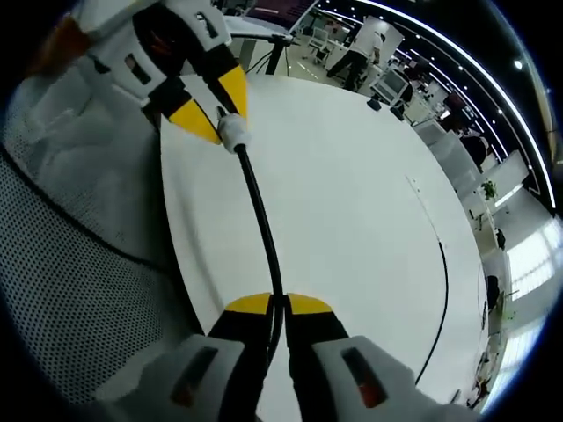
the gland at 231,132 distance from lens: 5 inches
the surface at 306,160 depth from viewpoint: 13 inches
farther item, the surface at 386,318 vs the surface at 234,311: the surface at 386,318
camera range to the surface at 329,106: 18 inches
straight-line distance the gland at 231,132 to the surface at 413,221: 17 inches
further back: the surface at 208,208 or the surface at 293,90: the surface at 293,90
sensor-to-surface at 413,221 distance: 14 inches
